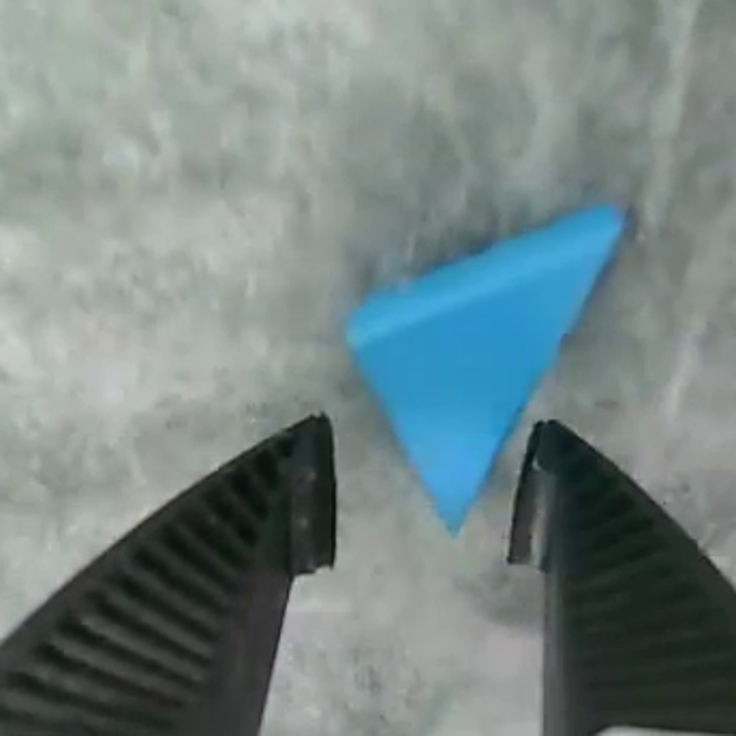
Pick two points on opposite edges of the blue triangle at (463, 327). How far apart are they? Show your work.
Actual size ≈ 2.1 cm
Edge pixels: (393, 287), (541, 372)
Apparent size = √((541 - 393)² + (372 - 287)²) = 171 px
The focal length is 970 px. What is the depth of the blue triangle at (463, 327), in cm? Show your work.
Depth = focal length · actual size / apparent size = 970 · 2.1 / 171 = 11.9 cm
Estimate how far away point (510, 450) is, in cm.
13.3
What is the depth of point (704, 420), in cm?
12.9
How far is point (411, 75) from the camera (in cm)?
11.2
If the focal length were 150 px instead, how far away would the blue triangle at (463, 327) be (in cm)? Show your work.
Depth = focal length · actual size / apparent size = 150 · 2.1 / 171 = 1.8 cm
